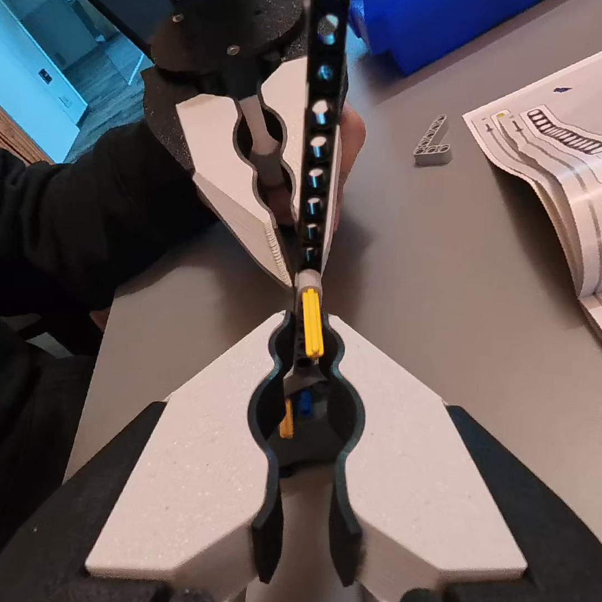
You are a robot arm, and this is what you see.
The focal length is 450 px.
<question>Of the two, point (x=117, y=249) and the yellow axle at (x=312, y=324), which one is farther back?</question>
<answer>point (x=117, y=249)</answer>
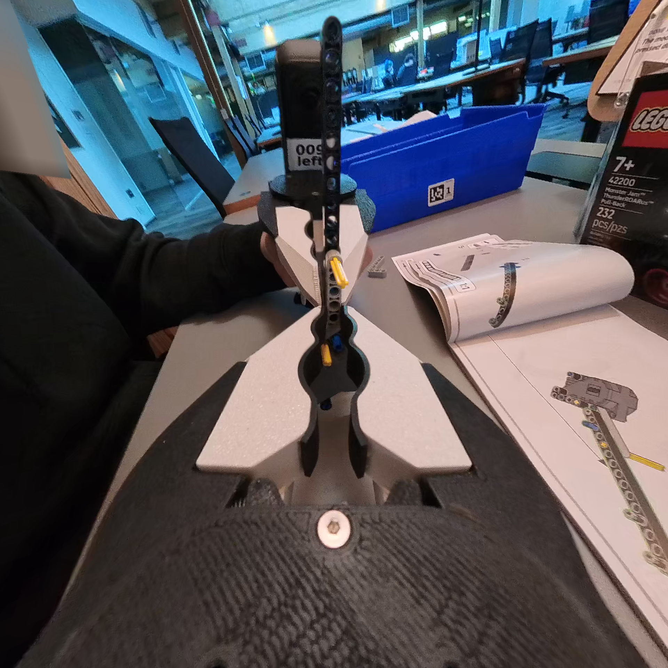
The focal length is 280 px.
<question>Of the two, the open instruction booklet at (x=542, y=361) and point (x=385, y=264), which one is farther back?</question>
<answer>point (x=385, y=264)</answer>
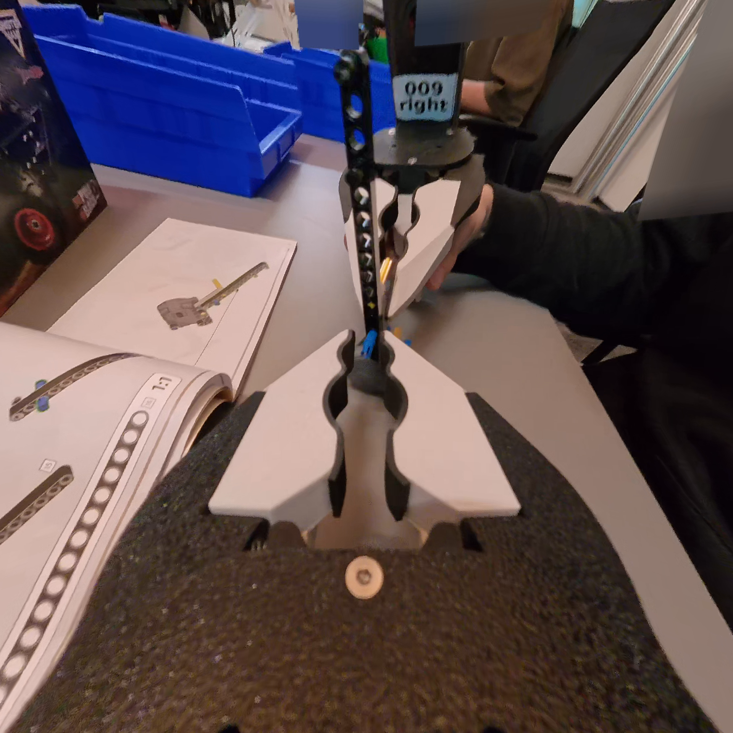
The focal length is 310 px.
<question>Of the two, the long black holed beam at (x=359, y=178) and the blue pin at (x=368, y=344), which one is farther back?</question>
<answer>the blue pin</answer>
